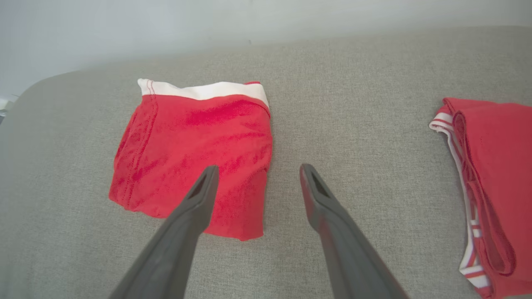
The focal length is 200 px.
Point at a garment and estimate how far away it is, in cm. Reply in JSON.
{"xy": [195, 153], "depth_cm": 20.8}
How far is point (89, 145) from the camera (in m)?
0.306
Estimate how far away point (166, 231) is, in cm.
6.9
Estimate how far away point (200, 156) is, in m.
0.207
